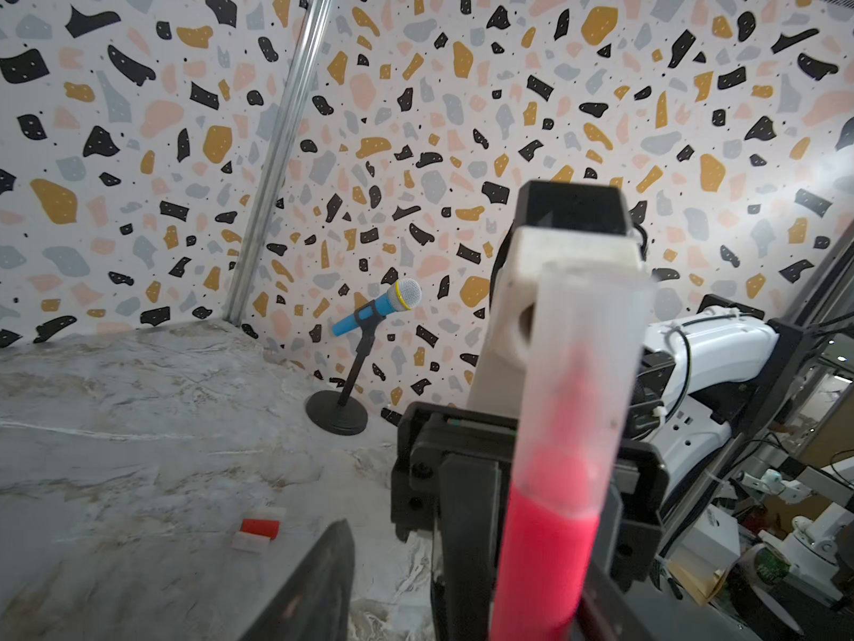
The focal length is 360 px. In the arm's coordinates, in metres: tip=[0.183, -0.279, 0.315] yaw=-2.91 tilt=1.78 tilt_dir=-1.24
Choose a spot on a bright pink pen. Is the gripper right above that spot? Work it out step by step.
Bright pink pen: pixel (550, 555)
Where the gripper would land: (431, 577)
Gap right in the picture: about 0.007 m
Gap up in the picture: about -0.028 m (measured in the arm's xy plane; from this camera angle, the point appears above the landing spot)
Picture right, in the arm's axes = (cos(yaw), sin(yaw)) = (cos(-2.91), sin(-2.91)) = (-0.973, -0.230)
Picture up, in the arm's axes = (-sin(yaw), cos(yaw)) = (0.230, -0.973)
Move = gap right * picture right + gap up * picture up = 0.007 * (-0.973, -0.230) + (-0.028) * (0.230, -0.973) = (-0.013, 0.026) m
New position = tip + move = (0.183, -0.279) + (-0.013, 0.026) = (0.170, -0.253) m
Length of the move = sqrt((-0.013)^2 + 0.026^2) = 0.029 m
Lined up (within 0.02 m)? 0.029 >= 0.02, so no
